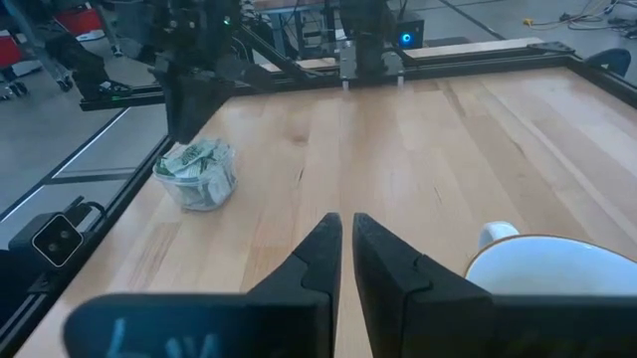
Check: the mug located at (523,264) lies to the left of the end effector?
nope
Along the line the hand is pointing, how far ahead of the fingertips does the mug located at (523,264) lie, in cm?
Estimated 4.2 cm.
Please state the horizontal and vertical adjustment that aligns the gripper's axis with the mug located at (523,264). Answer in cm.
Shift 9.5 cm to the right and 4.3 cm down.
